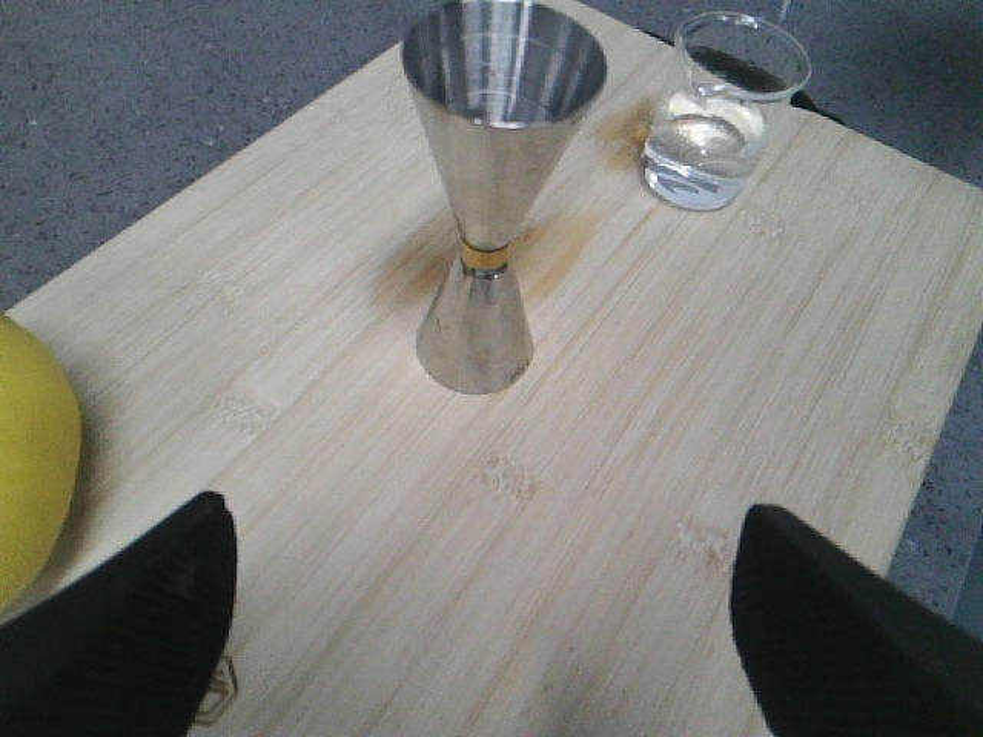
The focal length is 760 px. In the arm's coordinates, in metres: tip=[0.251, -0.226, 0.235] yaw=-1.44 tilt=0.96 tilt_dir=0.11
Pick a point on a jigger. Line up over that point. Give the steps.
Jigger: at (503, 72)
Spot straight below the gripper: (463, 682)
Offset right in the picture ≈ 0.002 m
Offset up in the picture ≈ 0.122 m
Picture right, in the arm's axes = (cos(yaw), sin(yaw)) = (cos(-1.44), sin(-1.44)) = (0.130, -0.991)
Picture up, in the arm's axes = (-sin(yaw), cos(yaw)) = (0.991, 0.130)
Move = offset right * picture right + offset up * picture up = 0.002 * (0.130, -0.991) + 0.122 * (0.991, 0.130) = (0.121, 0.014) m
New position = tip + move = (0.251, -0.226) + (0.121, 0.014) = (0.372, -0.212) m
Length of the move = sqrt(0.121^2 + 0.014^2) = 0.122 m
Lined up already (within 0.02 m)? 0.122 >= 0.02, so no
